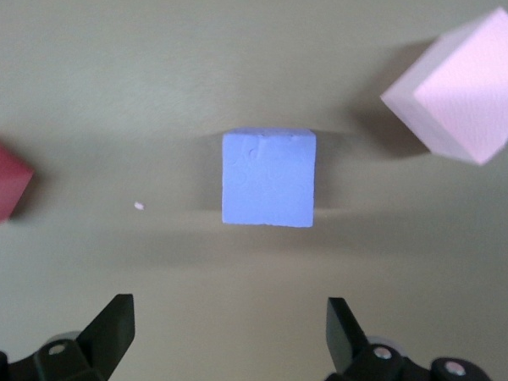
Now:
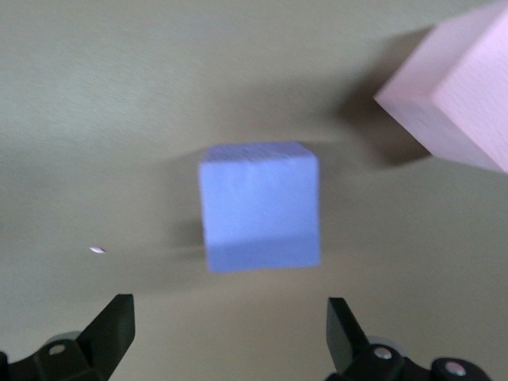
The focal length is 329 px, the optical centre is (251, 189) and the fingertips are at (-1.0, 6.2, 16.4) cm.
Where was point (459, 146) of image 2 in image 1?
[443, 140]
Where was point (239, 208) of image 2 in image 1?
[250, 171]
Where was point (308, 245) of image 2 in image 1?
[303, 208]
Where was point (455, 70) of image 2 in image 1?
[436, 73]
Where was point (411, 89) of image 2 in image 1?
[405, 88]
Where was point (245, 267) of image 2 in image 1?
[251, 220]
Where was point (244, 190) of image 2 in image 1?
[255, 158]
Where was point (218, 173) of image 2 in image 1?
[237, 142]
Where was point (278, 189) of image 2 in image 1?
[282, 159]
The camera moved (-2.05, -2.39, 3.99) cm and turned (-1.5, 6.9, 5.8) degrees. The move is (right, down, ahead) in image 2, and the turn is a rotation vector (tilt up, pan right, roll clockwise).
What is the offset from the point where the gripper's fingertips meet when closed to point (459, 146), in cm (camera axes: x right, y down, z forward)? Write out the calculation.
Match in image 1: (443, 140)
Lens distortion: small
With the camera's turn undone = (443, 140) rotated by (1.5, -6.9, -5.8) degrees = (388, 118)
Disparity in x = 388 - 459 = -71 px
Pixels from centre = 388 - 251 = 137 px
Depth = (focal length × move right - pixels from centre × move ahead) / disparity = (329 × (-2.05) - 137 × 3.99) / (-71) = (-674.45 - 546.63) / (-71) = -1221.08 / (-71) = 17.2 cm
Right of the camera = (x - centre x) × depth / focal length = (459 - 251) × 17.2 / 329 = 10.9 cm
Down from the camera = (y - centre y) × depth / focal length = (146 - 189) × 17.2 / 329 = -2.2 cm
Offset = (right, down, depth) - fingertips = (10.9, -2.2, 17.2) - (-1.0, 6.2, 16.4) = (11.9, -8.4, 0.8) cm
Between the fingers? no
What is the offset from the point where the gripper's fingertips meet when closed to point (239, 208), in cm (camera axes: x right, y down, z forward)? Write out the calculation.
Match in image 1: (250, 171)
Lens distortion: small
With the camera's turn undone = (250, 171) rotated by (1.5, -6.9, -5.8) degrees = (208, 164)
Disparity in y = 164 - 208 = -44 px
Pixels from centre = 164 - 189 = -25 px
Depth = (focal length × move down - pixels from centre × move ahead) / disparity = (329 × (-2.39) - (-25) × 3.99) / (-44) = (-786.31 - (-99.75)) / (-44) = -686.56 / (-44) = 15.6 cm
Right of the camera = (x - centre x) × depth / focal length = (239 - 251) × 15.6 / 329 = -0.6 cm
Down from the camera = (y - centre y) × depth / focal length = (208 - 189) × 15.6 / 329 = 0.9 cm
Offset = (right, down, depth) - fingertips = (-0.6, 0.9, 15.6) - (-1.0, 6.2, 16.4) = (0.4, -5.3, -0.8) cm
Between the fingers? no
